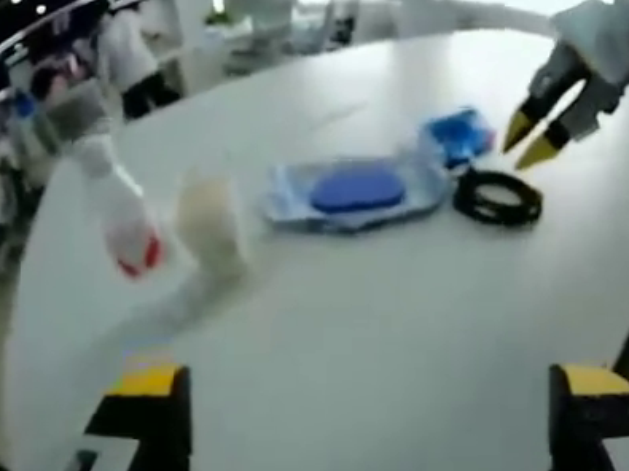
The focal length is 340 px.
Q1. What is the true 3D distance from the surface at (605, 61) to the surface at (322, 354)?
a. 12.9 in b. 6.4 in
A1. a. 12.9 in

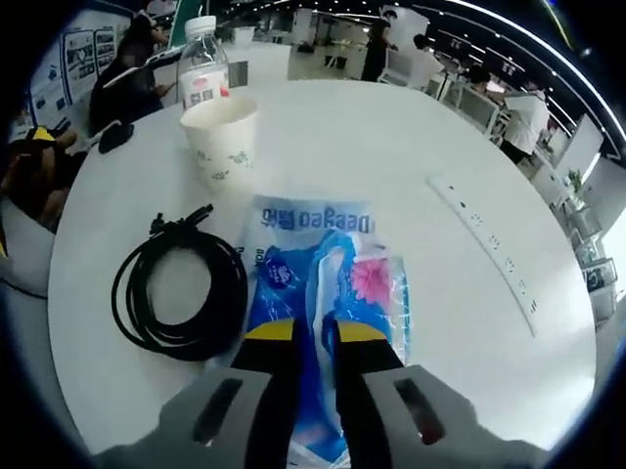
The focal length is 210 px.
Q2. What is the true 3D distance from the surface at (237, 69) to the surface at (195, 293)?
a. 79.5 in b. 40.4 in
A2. a. 79.5 in

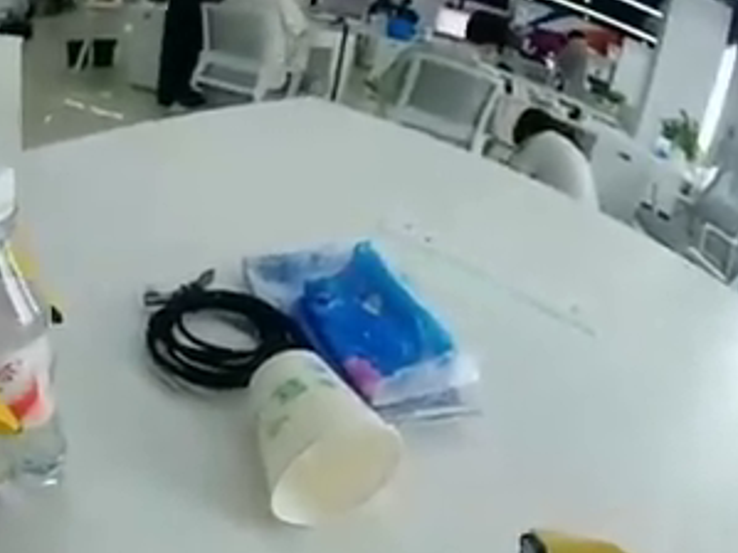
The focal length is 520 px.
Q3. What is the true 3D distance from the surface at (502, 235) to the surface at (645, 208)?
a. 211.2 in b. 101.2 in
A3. b. 101.2 in

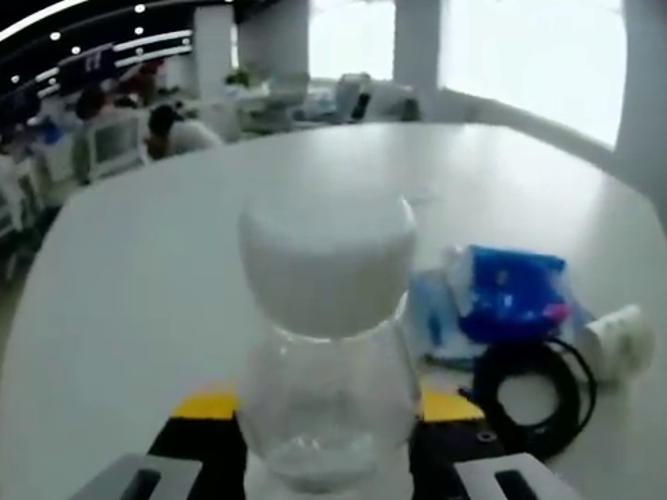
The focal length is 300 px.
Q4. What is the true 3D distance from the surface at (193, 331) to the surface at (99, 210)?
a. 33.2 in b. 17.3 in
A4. b. 17.3 in

